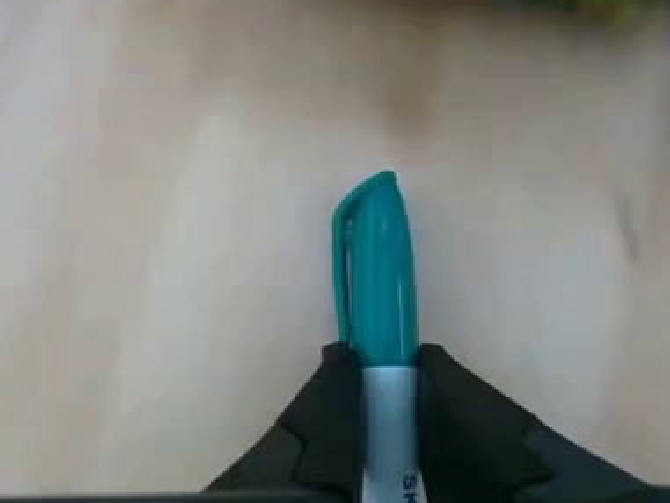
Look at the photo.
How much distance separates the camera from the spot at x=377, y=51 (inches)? 4.6 inches
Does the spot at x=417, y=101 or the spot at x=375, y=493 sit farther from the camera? the spot at x=417, y=101
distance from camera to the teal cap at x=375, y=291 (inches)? 3.9 inches
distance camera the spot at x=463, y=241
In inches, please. 4.4 inches
